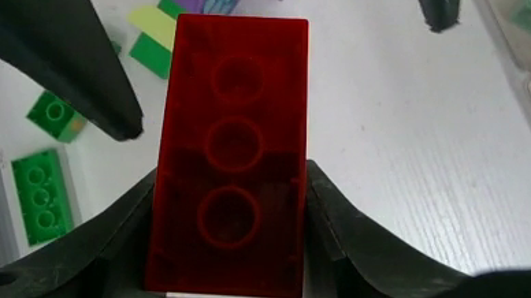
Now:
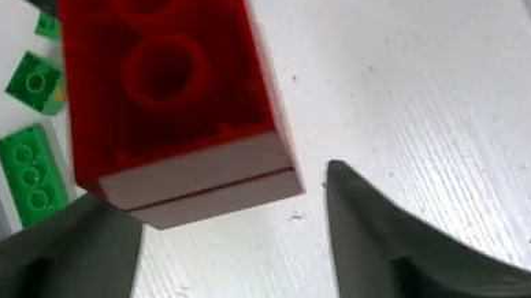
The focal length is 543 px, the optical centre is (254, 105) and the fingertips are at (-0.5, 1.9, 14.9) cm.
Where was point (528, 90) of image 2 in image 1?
[507, 161]
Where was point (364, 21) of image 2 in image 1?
[360, 82]
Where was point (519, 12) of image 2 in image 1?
[503, 88]
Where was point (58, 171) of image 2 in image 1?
[66, 195]
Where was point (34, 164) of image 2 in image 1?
[45, 186]
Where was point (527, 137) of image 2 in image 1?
[502, 205]
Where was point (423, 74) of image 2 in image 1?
[410, 137]
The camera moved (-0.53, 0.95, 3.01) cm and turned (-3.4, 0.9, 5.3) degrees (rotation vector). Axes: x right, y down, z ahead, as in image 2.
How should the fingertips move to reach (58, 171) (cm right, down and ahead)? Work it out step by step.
In image 1: (66, 195)
Lens distortion: small
With the camera's turn undone = (66, 195) rotated by (3.4, -0.9, -5.3) degrees = (66, 180)
Disparity in y = 180 − 171 = 9 px, too small to triangulate
Estimated depth ≈ 35.8 cm
Right of the camera = (x − centre x) × depth / focal length = (58 − 254) × 35.8 / 543 = -12.9 cm
Down from the camera = (y − centre y) × depth / focal length = (171 − 105) × 35.8 / 543 = 4.4 cm
Offset = (right, down, depth) − fingertips = (-12.9, 4.4, 35.8) − (-0.5, 1.9, 14.9) = (-12.4, 2.5, 20.9) cm
Would the fingertips close on that exact spot? no
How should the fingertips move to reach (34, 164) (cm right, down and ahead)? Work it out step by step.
In image 1: (45, 186)
Lens distortion: small, but there's too little parallax to triangulate reliably
Estimated depth ≈ 35.4 cm
Right of the camera = (x − centre x) × depth / focal length = (34 − 254) × 35.4 / 543 = -14.3 cm
Down from the camera = (y − centre y) × depth / focal length = (164 − 105) × 35.4 / 543 = 3.8 cm
Offset = (right, down, depth) − fingertips = (-14.3, 3.8, 35.4) − (-0.5, 1.9, 14.9) = (-13.8, 1.9, 20.5) cm
Would the fingertips close on that exact spot? no
